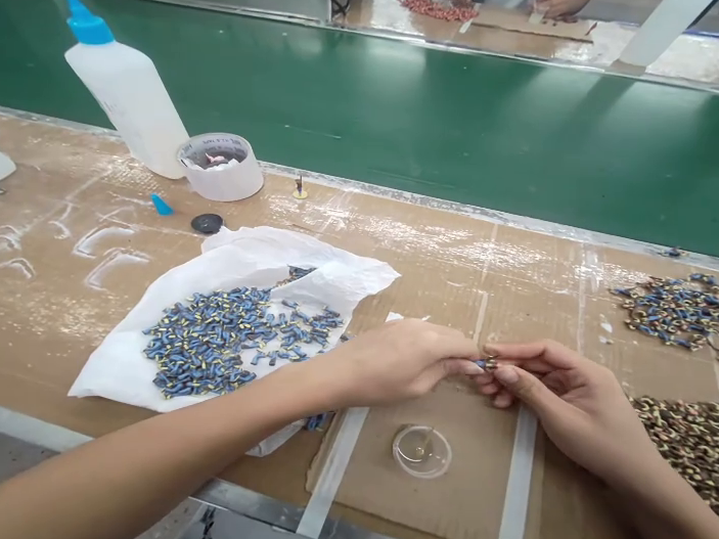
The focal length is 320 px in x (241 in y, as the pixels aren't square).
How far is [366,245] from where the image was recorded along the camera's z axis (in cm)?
36.0

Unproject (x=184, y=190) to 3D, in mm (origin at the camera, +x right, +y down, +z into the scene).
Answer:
(-211, -126, 392)

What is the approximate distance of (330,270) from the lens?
0.305 metres

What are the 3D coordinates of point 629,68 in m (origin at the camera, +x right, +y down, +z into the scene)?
(0.572, -0.564, 0.723)

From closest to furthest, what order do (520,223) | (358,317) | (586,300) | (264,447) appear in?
(264,447)
(358,317)
(586,300)
(520,223)

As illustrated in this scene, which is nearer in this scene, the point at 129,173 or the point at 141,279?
the point at 141,279

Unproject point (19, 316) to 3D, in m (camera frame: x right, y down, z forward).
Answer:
(-0.308, 0.056, 0.284)

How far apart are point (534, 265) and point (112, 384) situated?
41.9cm

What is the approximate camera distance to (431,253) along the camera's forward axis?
0.360 m

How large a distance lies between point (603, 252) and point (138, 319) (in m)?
0.496

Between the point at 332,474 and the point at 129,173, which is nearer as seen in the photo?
the point at 332,474

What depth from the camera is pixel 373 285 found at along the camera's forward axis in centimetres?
29.7

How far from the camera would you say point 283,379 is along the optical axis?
0.214m

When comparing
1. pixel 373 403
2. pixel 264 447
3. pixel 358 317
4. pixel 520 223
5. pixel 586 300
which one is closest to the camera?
pixel 373 403

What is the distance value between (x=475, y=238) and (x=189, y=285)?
0.312 meters

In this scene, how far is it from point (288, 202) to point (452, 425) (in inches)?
13.63

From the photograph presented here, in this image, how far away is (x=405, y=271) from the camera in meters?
0.344

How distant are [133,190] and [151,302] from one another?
0.214 metres

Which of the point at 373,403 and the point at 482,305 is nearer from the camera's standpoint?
the point at 373,403

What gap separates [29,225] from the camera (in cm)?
34.6

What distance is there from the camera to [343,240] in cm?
36.3

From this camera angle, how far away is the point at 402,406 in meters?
0.260

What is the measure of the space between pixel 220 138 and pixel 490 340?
41.2 cm
